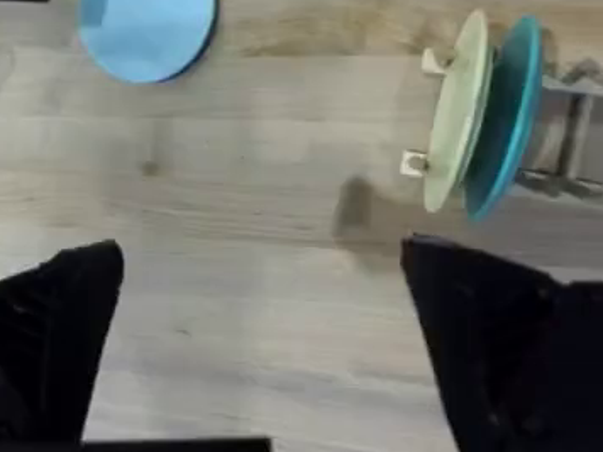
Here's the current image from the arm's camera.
What is the depth value of the point at (293, 5)? (in cm) Reply in plain English.
Answer:
Roughly 43.5 cm from the viewpoint.
What is the range offset of the small wooden dish rack at pixel (569, 131) behind the cream-yellow plate at pixel (459, 110)? (in cm) Reply in plain English.
Answer:
Depth difference is 6.9 cm.
How far away does the teal plate at pixel (514, 112) sit from the point where this was shot? (in cm) Reply in plain English.
Answer:
I'd say 30.2 cm.
From where this photo was taken, how far away is the point at (175, 349)? (in cm) Reply in plain English.
Answer:
Close to 48.6 cm.
Which of these two is further from the camera: the point at (508, 49), the point at (515, 4)? Reply in plain English.
Answer:
The farther one is the point at (515, 4).
